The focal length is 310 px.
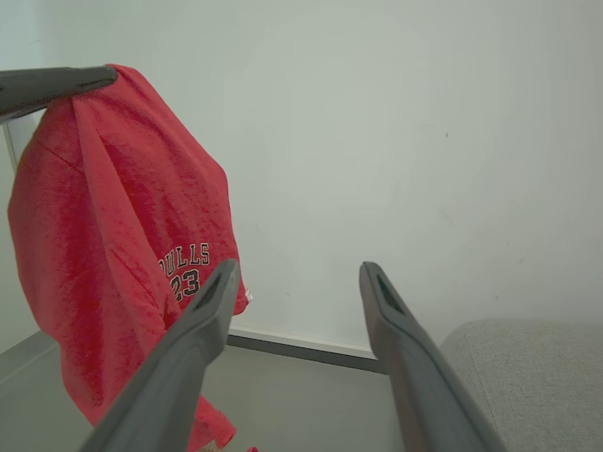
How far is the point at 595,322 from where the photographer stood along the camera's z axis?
1.973 ft

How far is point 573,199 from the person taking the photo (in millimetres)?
564

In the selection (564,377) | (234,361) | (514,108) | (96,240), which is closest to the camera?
(96,240)

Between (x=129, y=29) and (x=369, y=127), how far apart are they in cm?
60.9

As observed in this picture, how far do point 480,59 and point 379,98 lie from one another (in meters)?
0.185

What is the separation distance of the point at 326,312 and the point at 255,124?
487 millimetres

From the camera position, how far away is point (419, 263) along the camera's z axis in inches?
26.66

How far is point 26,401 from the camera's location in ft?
2.284

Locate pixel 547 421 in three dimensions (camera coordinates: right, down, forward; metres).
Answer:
(0.234, 0.185, 0.264)

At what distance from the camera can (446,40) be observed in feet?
1.854

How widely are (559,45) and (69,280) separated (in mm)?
755

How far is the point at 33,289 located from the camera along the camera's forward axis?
19.1cm

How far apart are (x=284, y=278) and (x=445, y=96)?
1.736 ft

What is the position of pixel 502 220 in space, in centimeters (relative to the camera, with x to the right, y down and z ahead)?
(40.4, -1.2, 60.8)

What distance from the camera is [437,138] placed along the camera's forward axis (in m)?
0.607

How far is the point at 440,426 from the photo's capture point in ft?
0.176

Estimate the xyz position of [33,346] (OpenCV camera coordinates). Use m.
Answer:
(-0.758, 0.340, 0.812)

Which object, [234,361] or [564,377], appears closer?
[564,377]

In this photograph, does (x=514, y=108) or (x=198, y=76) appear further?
(x=198, y=76)

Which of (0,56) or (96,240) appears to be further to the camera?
(0,56)

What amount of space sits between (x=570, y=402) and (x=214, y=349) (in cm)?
37.1

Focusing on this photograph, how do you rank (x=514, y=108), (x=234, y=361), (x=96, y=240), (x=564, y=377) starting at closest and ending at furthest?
(x=96, y=240), (x=564, y=377), (x=514, y=108), (x=234, y=361)

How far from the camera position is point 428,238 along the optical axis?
65.9cm
